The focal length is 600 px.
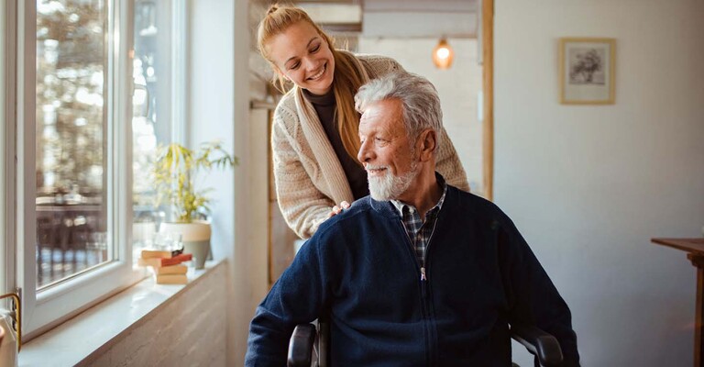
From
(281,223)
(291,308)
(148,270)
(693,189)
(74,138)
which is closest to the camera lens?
(291,308)

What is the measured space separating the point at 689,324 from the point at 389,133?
8.94 ft

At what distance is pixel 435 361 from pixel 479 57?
2.79 metres

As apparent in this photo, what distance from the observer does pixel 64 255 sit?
1952 millimetres

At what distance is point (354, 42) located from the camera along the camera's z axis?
6406 millimetres

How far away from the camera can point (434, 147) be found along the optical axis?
165cm

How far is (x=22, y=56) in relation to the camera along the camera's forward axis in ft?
5.19

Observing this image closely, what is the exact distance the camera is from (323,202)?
1.98 m

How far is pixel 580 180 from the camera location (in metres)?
3.40

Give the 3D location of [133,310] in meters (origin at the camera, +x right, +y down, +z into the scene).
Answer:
(-0.74, 0.43, 2.03)

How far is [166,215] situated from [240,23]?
3.88 feet

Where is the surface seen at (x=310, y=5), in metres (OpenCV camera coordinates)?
(-0.33, -1.43, 4.84)

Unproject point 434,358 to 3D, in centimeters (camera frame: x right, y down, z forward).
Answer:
(21, 43, 150)

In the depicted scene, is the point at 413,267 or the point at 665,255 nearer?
the point at 413,267

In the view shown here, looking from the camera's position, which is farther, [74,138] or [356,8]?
[356,8]

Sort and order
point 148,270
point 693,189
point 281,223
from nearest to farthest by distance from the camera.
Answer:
point 148,270 < point 693,189 < point 281,223

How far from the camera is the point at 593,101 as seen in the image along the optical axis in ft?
11.1

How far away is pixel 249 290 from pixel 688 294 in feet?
8.37

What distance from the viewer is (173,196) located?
300cm

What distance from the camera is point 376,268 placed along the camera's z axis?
1569mm

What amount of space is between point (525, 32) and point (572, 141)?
67cm

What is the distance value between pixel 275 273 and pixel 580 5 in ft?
8.03

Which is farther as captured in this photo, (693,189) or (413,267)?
(693,189)
